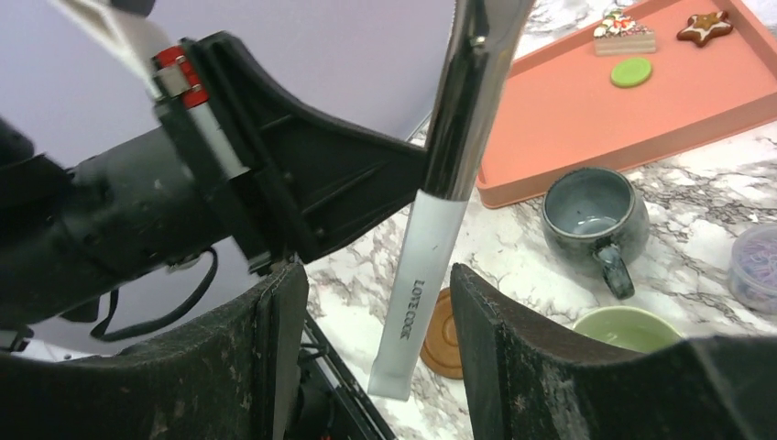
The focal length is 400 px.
Between the round brown coaster at pixel (441, 357) and the pale green glazed mug at pixel (627, 327), the one closer to the gripper's fingertips is the pale green glazed mug.
If the round brown coaster at pixel (441, 357) were picked up and set down at the grey-blue mug at pixel (595, 211), it would have traveled across the image to the right.
Looking at the image, the grey-blue mug at pixel (595, 211) is positioned relative to the pale green glazed mug at pixel (627, 327) in this vertical direction: up.
